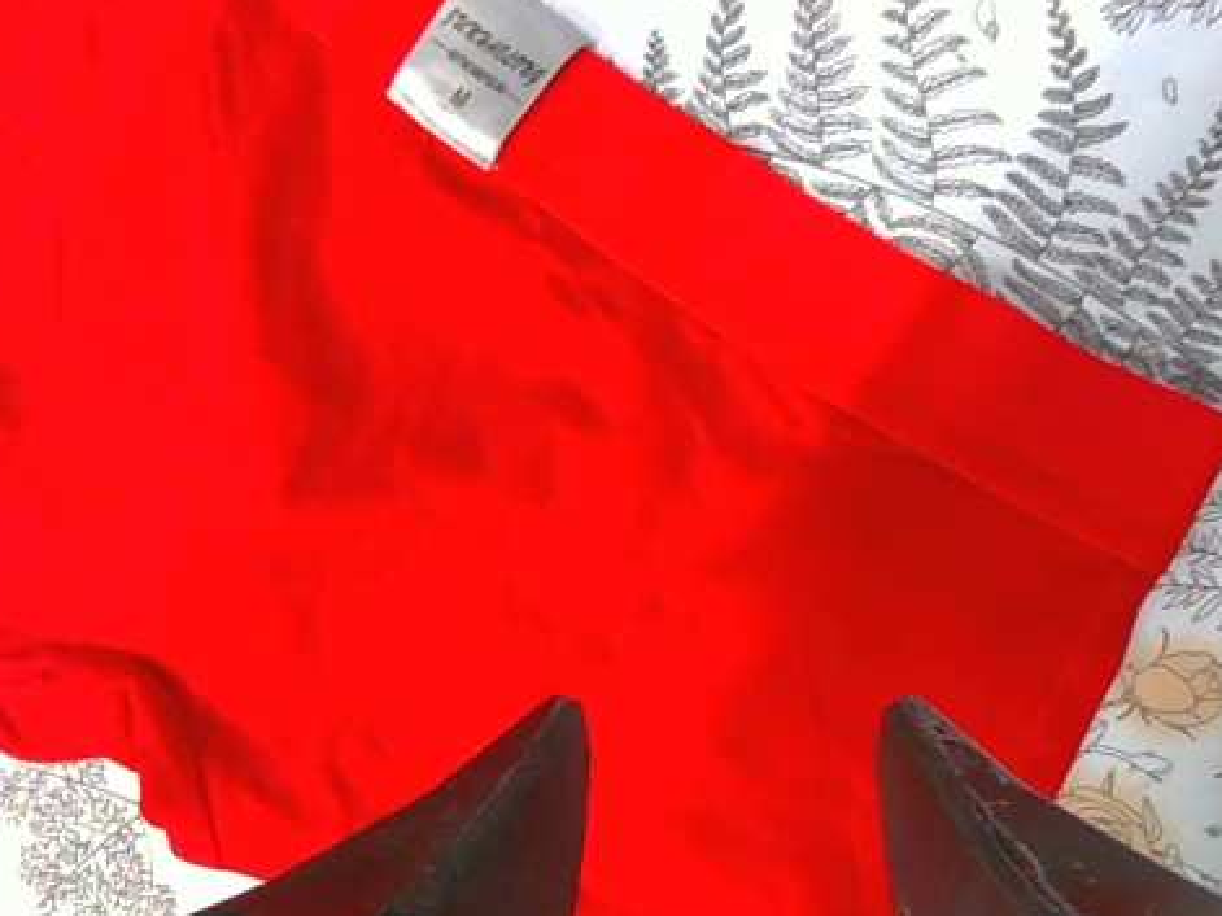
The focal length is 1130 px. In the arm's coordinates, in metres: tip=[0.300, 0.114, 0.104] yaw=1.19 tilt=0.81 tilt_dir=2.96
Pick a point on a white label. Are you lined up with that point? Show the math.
White label: at (494, 50)
Spot straight below the gripper: (827, 628)
Gap right in the picture ≈ -0.073 m
Gap up in the picture ≈ 0.127 m
Picture right, in the arm's axes = (cos(yaw), sin(yaw)) = (cos(1.19), sin(1.19)) = (0.372, 0.928)
Picture up, in the arm's axes = (-sin(yaw), cos(yaw)) = (-0.928, 0.372)
Move = gap right * picture right + gap up * picture up = -0.073 * (0.372, 0.928) + 0.127 * (-0.928, 0.372) = (-0.145, -0.020) m
Goal = tip + move = (0.300, 0.114) + (-0.145, -0.020) = (0.155, 0.094) m
Distance to move = sqrt((-0.145)^2 + (-0.020)^2) = 0.146 m
Lined up (within 0.02 m)? 0.146 >= 0.02, so no
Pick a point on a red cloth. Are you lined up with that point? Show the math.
Red cloth: at (393, 439)
Spot straight below the gripper: (827, 628)
Gap right in the picture ≈ -0.097 m
Gap up in the picture ≈ 0.042 m
Picture right, in the arm's axes = (cos(yaw), sin(yaw)) = (cos(1.19), sin(1.19)) = (0.372, 0.928)
Picture up, in the arm's axes = (-sin(yaw), cos(yaw)) = (-0.928, 0.372)
Move = gap right * picture right + gap up * picture up = -0.097 * (0.372, 0.928) + 0.042 * (-0.928, 0.372) = (-0.075, -0.074) m
Goal = tip + move = (0.300, 0.114) + (-0.075, -0.074) = (0.225, 0.040) m
Distance to move = sqrt((-0.075)^2 + (-0.074)^2) = 0.105 m
Lined up (within 0.02 m)? 0.105 >= 0.02, so no
